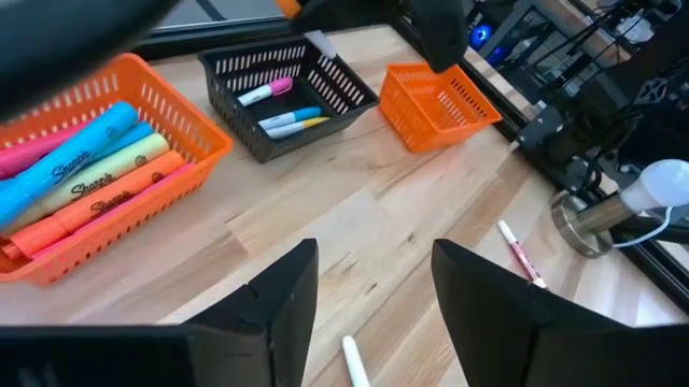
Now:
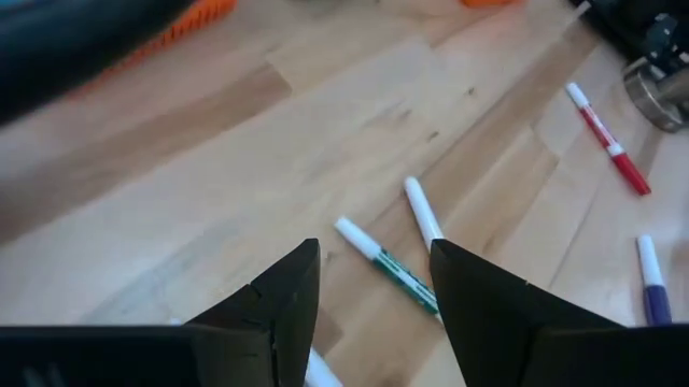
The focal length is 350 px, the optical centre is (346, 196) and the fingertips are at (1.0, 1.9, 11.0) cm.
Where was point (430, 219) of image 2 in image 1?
[361, 377]
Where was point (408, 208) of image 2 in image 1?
[344, 365]
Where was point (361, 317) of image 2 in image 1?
out of view
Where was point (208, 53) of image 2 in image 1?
[177, 227]
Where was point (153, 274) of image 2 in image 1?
out of view
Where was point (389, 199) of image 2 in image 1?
[328, 357]
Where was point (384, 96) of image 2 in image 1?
[331, 252]
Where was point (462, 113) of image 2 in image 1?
[401, 261]
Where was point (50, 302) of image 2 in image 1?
out of view
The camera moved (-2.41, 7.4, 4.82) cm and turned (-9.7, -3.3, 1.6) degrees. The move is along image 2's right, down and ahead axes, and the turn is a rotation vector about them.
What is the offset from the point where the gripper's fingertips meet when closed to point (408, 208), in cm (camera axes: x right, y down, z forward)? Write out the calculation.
In image 1: (344, 365)
Lens distortion: small
Without the rotation = (344, 365) rotated by (9.7, 3.3, -1.6) degrees = (367, 297)
Parallax in y = 297 - 208 = 89 px
Pixels from centre = 297 - 196 = 101 px
Depth = (focal length * move down - pixels from centre * move ahead) / parallax = (350 * 7.4 - 101 * 4.82) / 89 = (2590 - 486.82) / 89 = 2103.18 / 89 = 23.6 cm
Right of the camera = (x - centre x) * depth / focal length = (408 - 346) * 23.6 / 350 = 4.2 cm
Down from the camera = (y - centre y) * depth / focal length = (208 - 196) * 23.6 / 350 = 0.8 cm
From the fingertips = (right, down, depth) - fingertips = (4.2, 0.8, 23.6) - (1.0, 1.9, 11.0) = (3.2, -1.1, 12.6) cm
Between the fingers? no
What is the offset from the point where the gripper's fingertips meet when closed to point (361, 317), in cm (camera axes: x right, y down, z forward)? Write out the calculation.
In image 1: out of view, so can't triangulate
Depth by eye ~ 19.0 cm
Right of the camera = (x - centre x) * depth / focal length = (361 - 346) * 19.0 / 350 = 0.8 cm
Down from the camera = (y - centre y) * depth / focal length = (317 - 196) * 19.0 / 350 = 6.6 cm
From the fingertips = (right, down, depth) - fingertips = (0.8, 6.6, 19.0) - (1.0, 1.9, 11.0) = (-0.2, 4.7, 8.0) cm
Between the fingers? no
